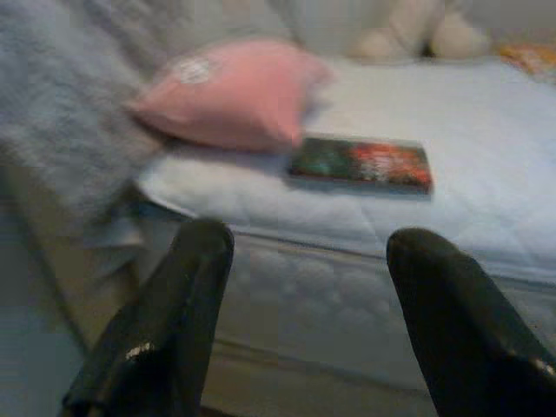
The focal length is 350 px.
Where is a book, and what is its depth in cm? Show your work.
Location: (393, 165)
Edges: (295, 153), (429, 169)
Span in pixels = sqrt((429 - 295)^2 + (169 - 153)^2) = 135 px
Actual span ≈ 20.6 cm
Distance from the camera = focal length * actual span / span in pixels = 350 * 20.6 / 135 = 53.4 cm
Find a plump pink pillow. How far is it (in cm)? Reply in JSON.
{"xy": [238, 95], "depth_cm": 52.4}
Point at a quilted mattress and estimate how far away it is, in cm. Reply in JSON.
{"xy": [311, 295], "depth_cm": 54.7}
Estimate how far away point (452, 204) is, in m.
0.476
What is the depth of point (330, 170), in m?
0.523
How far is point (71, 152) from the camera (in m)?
0.460
